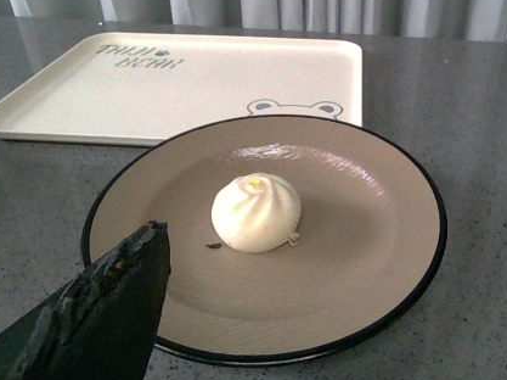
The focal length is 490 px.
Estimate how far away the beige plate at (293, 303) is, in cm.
28.3
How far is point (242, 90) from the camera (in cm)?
55.2
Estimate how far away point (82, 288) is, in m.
0.07
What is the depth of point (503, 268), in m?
0.33
